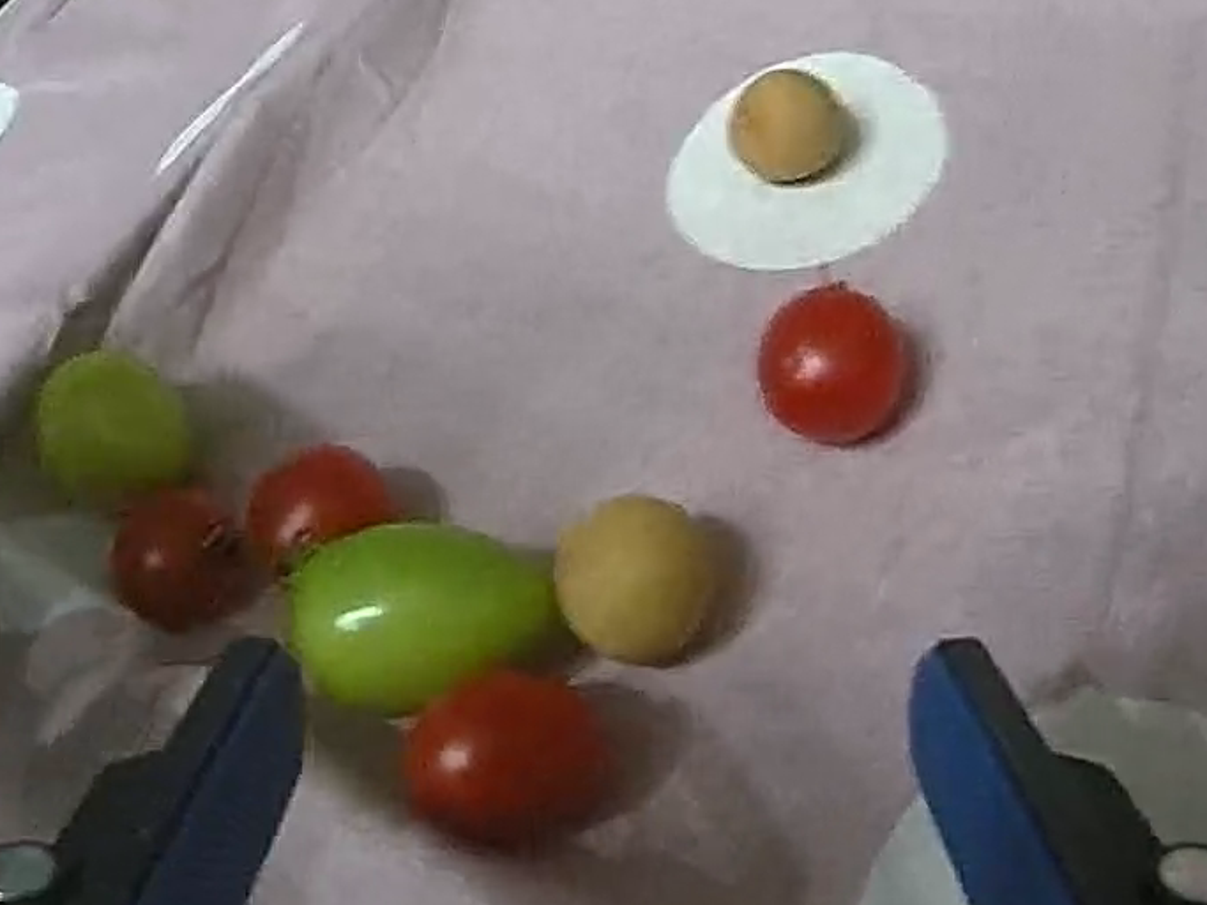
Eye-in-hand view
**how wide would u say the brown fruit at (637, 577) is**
0.026 m.

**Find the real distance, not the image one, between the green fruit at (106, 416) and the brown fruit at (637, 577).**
0.131 m.

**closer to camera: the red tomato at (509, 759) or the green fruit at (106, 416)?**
The red tomato.

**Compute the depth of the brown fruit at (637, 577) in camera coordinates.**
0.170 m.

